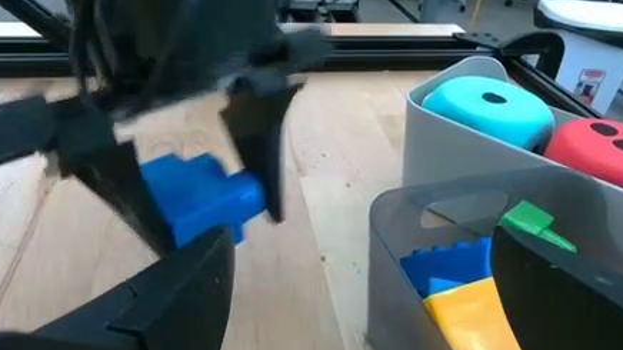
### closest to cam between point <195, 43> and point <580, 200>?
point <195, 43>

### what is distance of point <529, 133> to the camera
around 11.8 in

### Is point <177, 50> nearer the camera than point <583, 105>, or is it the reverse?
point <177, 50>

